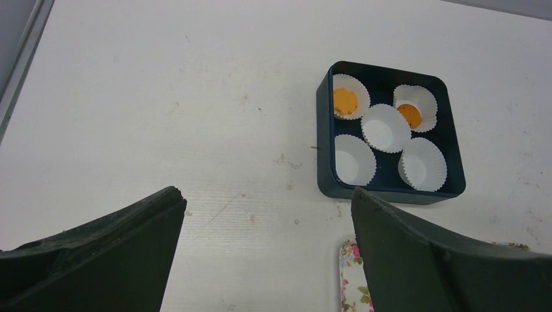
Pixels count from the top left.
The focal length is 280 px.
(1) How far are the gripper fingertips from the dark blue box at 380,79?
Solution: Something like 35.6 cm.
